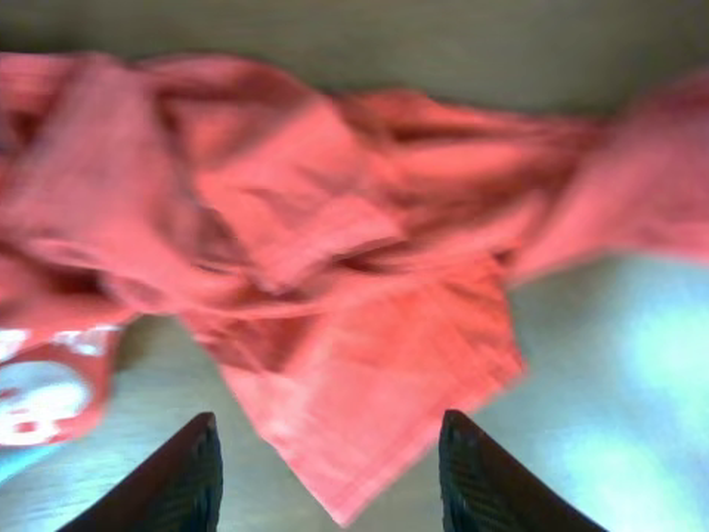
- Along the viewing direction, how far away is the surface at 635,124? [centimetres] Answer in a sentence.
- The range from the camera to the surface at 635,124 is 31 centimetres.
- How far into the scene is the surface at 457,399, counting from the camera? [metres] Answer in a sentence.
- From where the picture was taken, the surface at 457,399 is about 0.34 metres away.
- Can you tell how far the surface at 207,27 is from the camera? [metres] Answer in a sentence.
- The surface at 207,27 sits 0.30 metres from the camera.
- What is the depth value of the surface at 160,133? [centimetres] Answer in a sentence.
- Relative to the camera, the surface at 160,133 sits at a depth of 26 centimetres.
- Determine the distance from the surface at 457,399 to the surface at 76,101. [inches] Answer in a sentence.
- Measured in 3D, the distance from the surface at 457,399 to the surface at 76,101 is 12 inches.
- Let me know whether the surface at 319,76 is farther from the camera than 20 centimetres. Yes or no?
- Yes
